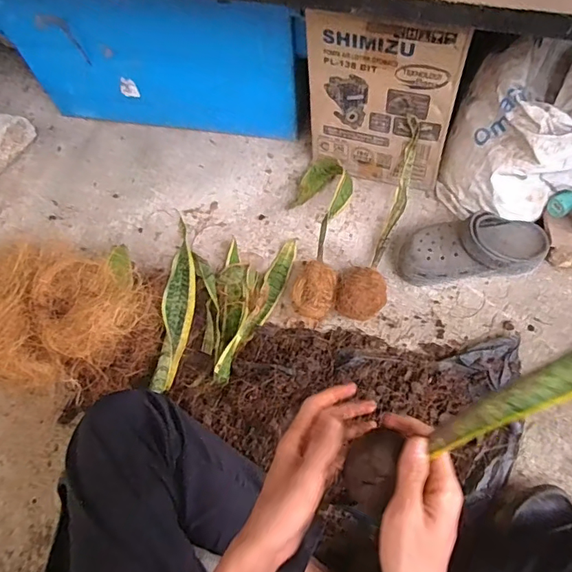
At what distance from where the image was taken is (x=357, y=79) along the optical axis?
75.5 cm

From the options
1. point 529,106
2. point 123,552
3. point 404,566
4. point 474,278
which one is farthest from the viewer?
point 474,278

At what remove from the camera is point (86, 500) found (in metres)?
0.563

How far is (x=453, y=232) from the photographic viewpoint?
0.768 meters

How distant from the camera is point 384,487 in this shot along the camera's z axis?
1.172 feet

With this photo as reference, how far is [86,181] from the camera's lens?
3.343 feet

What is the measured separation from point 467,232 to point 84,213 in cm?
72.6

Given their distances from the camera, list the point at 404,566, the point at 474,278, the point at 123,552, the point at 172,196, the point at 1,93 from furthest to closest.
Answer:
the point at 1,93
the point at 172,196
the point at 474,278
the point at 123,552
the point at 404,566

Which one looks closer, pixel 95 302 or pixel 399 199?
pixel 95 302

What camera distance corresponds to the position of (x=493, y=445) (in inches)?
25.85

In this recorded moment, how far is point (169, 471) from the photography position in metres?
0.576

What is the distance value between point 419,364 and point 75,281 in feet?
1.818

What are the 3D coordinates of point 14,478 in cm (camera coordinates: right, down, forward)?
(-40.7, 28.9, 72.7)

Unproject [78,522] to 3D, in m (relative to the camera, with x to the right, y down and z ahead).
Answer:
(-0.244, 0.280, 0.567)

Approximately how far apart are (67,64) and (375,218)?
2.195ft

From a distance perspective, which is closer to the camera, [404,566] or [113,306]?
[404,566]

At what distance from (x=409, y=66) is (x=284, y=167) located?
33.6 centimetres

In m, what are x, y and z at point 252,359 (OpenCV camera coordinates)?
(-0.051, 0.115, 0.748)

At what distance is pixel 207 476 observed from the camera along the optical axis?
1.915 ft

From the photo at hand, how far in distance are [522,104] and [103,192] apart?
782 millimetres

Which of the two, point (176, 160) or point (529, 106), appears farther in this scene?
point (176, 160)

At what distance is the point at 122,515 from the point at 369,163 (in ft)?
2.259

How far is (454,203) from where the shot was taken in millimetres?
856
